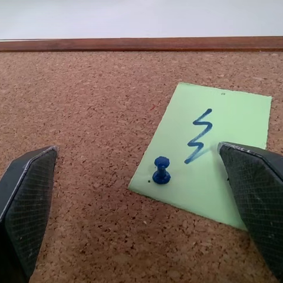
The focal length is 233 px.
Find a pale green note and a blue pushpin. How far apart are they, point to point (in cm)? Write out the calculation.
Pale green note: pixel (205, 160), depth ≈ 10.9 cm
Blue pushpin: pixel (160, 169), depth ≈ 10.1 cm
Gap in the image plane ≈ 2.3 cm
Depth gap = 10.9 − 10.1 = 0.8 cm
Total distance = √(gap in the image plane² + depth gap²) = √(2.3² + 0.8²) = 2.4 cm
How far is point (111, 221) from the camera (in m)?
0.10
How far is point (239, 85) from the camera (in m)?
0.14
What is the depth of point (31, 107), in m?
0.16
